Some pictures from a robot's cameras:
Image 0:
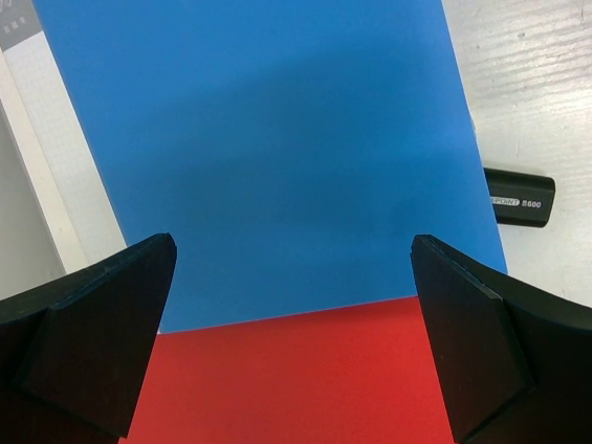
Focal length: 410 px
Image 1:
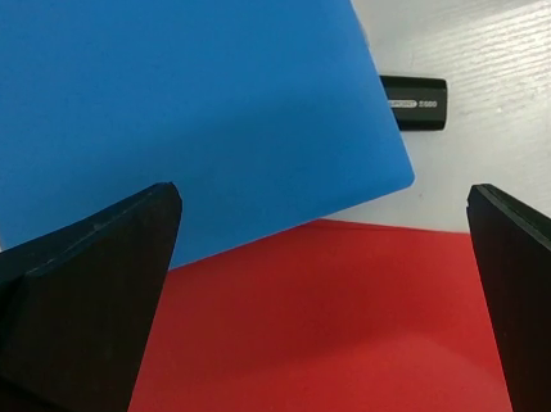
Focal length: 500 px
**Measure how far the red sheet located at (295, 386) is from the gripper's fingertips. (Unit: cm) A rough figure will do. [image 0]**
15 cm.

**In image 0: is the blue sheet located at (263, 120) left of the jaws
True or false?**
True.

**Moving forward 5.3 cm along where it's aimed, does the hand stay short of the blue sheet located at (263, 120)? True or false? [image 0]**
True.

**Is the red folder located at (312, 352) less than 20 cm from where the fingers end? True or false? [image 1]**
True.

